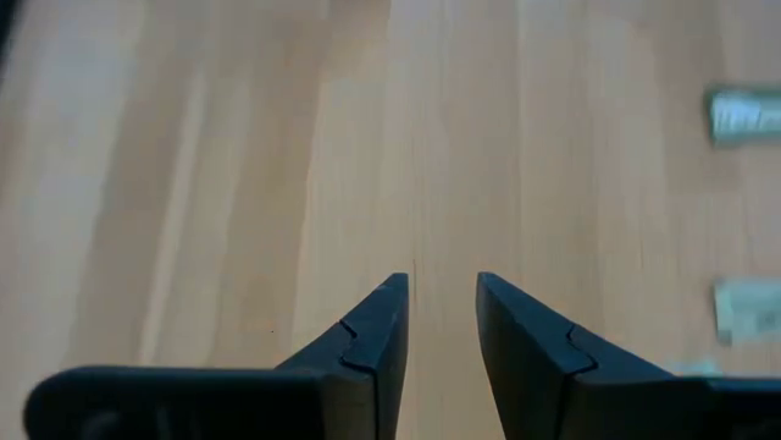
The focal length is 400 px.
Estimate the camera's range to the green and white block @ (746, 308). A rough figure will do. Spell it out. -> two hundred thirty-two millimetres
